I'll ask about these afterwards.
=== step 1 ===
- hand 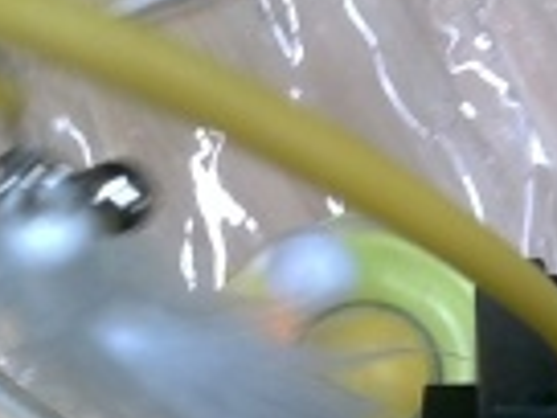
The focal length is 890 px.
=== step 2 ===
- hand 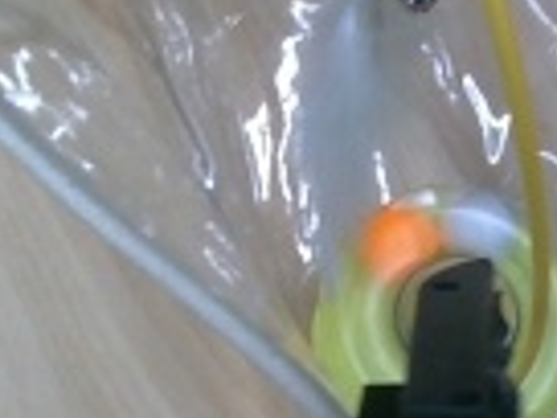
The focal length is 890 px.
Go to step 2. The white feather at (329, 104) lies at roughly 32.8 cm from the camera.
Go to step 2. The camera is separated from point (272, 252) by 32.0 cm.
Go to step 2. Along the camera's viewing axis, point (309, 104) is 32.9 cm out.
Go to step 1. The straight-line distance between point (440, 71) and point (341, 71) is 4.3 cm.
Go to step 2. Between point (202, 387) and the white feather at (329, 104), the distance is 10.9 cm.
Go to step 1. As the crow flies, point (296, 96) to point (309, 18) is 3.6 cm.
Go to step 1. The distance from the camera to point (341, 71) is 39.2 cm.
